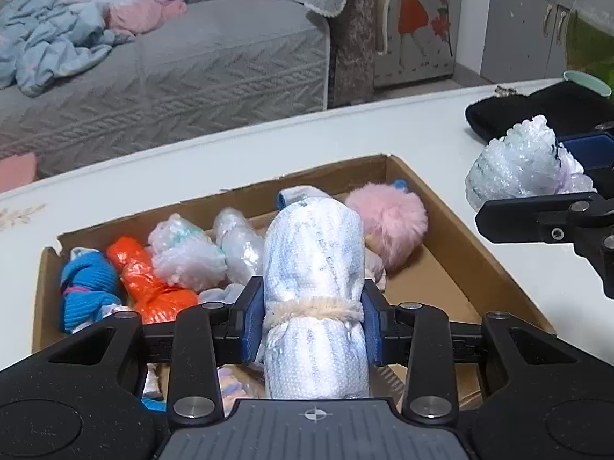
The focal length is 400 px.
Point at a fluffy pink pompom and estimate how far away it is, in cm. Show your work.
Pixel: (391, 213)
Opposite edges: (374, 184), (410, 253)
Apparent span = sqrt((410 - 374)^2 + (253 - 184)^2) = 78 px
Physical span: about 6.1 cm
Distance = focal length * physical span / apparent span = 400 * 6.1 / 78 = 31.3 cm
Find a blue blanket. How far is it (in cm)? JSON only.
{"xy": [51, 32], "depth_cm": 93.7}
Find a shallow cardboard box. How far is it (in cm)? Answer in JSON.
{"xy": [454, 274], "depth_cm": 30.4}
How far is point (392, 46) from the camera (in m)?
1.516
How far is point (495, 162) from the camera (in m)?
0.150
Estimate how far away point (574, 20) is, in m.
0.486
